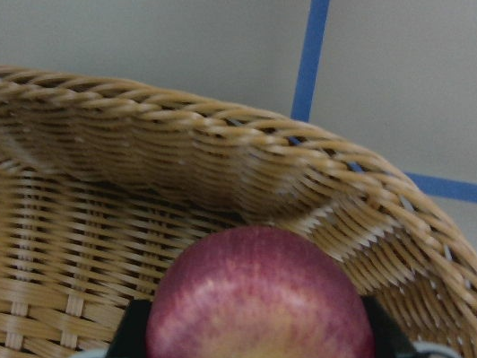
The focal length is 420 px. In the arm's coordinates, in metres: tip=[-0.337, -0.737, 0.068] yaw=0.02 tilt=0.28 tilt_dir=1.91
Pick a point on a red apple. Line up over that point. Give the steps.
Red apple: pixel (252, 304)
Where the gripper would land: (250, 315)
Gap right in the picture ≈ 0.002 m
Gap up in the picture ≈ 0.010 m
Picture right, in the arm's axes = (cos(yaw), sin(yaw)) = (cos(0.02), sin(0.02)) = (1.000, 0.020)
Picture up, in the arm's axes = (-sin(yaw), cos(yaw)) = (-0.020, 1.000)
Move = gap right * picture right + gap up * picture up = 0.002 * (1.000, 0.020) + 0.010 * (-0.020, 1.000) = (0.002, 0.010) m
Target = tip + move = (-0.337, -0.737) + (0.002, 0.010) = (-0.335, -0.727) m
Distance to move = sqrt(0.002^2 + 0.010^2) = 0.010 m
Already lined up (within 0.02 m)? 0.010 < 0.02, so yes
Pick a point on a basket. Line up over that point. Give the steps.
Basket: pixel (75, 182)
Where the gripper would land: (250, 315)
Gap right in the picture ≈ -0.092 m
Gap up in the picture ≈ 0.059 m
Picture right, in the arm's axes = (cos(yaw), sin(yaw)) = (cos(0.02), sin(0.02)) = (1.000, 0.020)
Picture up, in the arm's axes = (-sin(yaw), cos(yaw)) = (-0.020, 1.000)
Move = gap right * picture right + gap up * picture up = -0.092 * (1.000, 0.020) + 0.059 * (-0.020, 1.000) = (-0.093, 0.057) m
Target = tip + move = (-0.337, -0.737) + (-0.093, 0.057) = (-0.430, -0.680) m
Distance to move = sqrt((-0.093)^2 + 0.057^2) = 0.109 m
Already lined up (within 0.02 m)? 0.109 >= 0.02, so no
